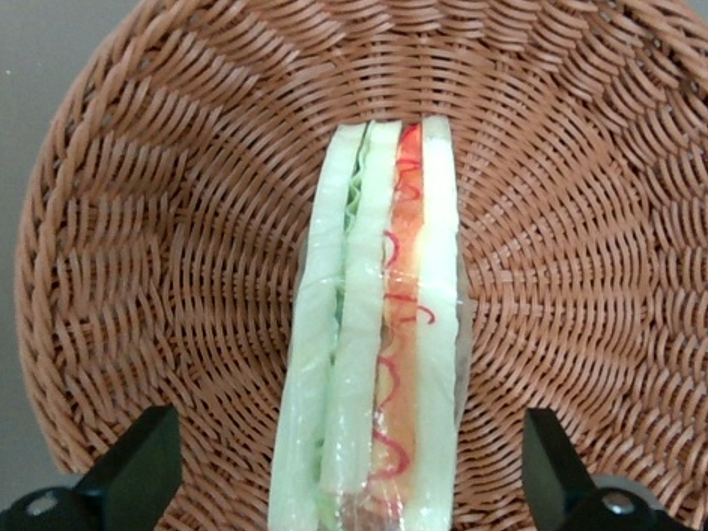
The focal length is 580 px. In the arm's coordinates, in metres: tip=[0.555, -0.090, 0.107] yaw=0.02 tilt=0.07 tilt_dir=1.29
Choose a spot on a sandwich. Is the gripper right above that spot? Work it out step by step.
Sandwich: at (373, 342)
Spot straight below the gripper: (356, 415)
Offset right in the picture ~ 0.005 m
Offset up in the picture ~ 0.018 m
Picture right, in the arm's axes = (cos(yaw), sin(yaw)) = (cos(0.02), sin(0.02)) = (1.000, 0.020)
Picture up, in the arm's axes = (-sin(yaw), cos(yaw)) = (-0.020, 1.000)
Move = offset right * picture right + offset up * picture up = 0.005 * (1.000, 0.020) + 0.018 * (-0.020, 1.000) = (0.005, 0.018) m
Target = tip + move = (0.555, -0.090) + (0.005, 0.018) = (0.560, -0.072) m
Distance to move = sqrt(0.005**2 + 0.018**2) = 0.019 m
Lined up (within 0.02 m)? 0.019 < 0.02, so yes
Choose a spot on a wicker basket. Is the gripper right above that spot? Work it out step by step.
Wicker basket: at (636, 221)
Spot straight below the gripper: (356, 415)
Offset right in the picture ~ 0.119 m
Offset up in the picture ~ 0.045 m
Picture right, in the arm's axes = (cos(yaw), sin(yaw)) = (cos(0.02), sin(0.02)) = (1.000, 0.020)
Picture up, in the arm's axes = (-sin(yaw), cos(yaw)) = (-0.020, 1.000)
Move = offset right * picture right + offset up * picture up = 0.119 * (1.000, 0.020) + 0.045 * (-0.020, 1.000) = (0.118, 0.047) m
Target = tip + move = (0.555, -0.090) + (0.118, 0.047) = (0.673, -0.043) m
Distance to move = sqrt(0.118**2 + 0.047**2) = 0.127 m
Lined up (within 0.02 m)? 0.127 >= 0.02, so no
